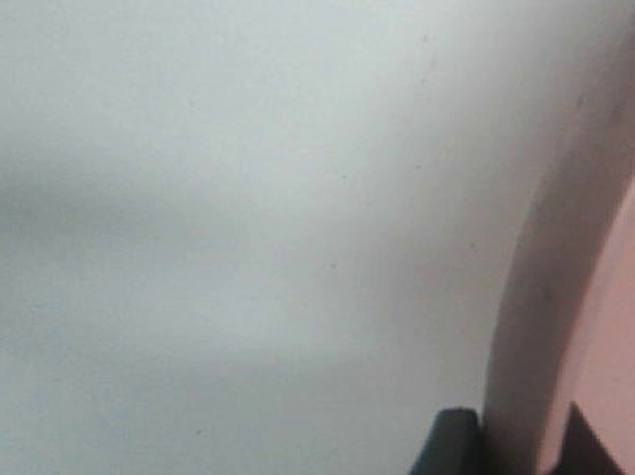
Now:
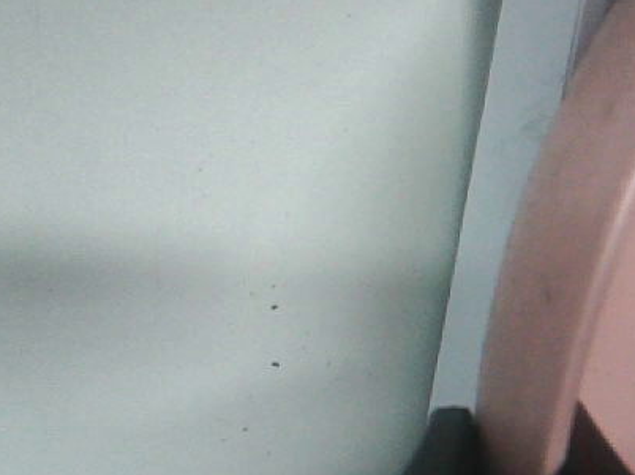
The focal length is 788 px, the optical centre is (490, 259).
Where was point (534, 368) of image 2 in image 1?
moved
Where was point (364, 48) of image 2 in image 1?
out of view
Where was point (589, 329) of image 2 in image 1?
moved
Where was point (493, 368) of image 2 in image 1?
moved
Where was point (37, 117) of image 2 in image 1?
out of view
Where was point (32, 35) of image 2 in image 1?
out of view
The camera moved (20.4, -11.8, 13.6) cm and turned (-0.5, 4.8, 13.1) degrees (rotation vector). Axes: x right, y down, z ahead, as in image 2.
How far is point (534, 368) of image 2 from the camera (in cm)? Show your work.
Same point in image 1: it moved, so can't triangulate
Estimated depth ≈ 9.6 cm
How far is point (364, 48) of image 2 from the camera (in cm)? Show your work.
Same point in image 1: out of view, so can't triangulate
Estimated depth ≈ 16.9 cm
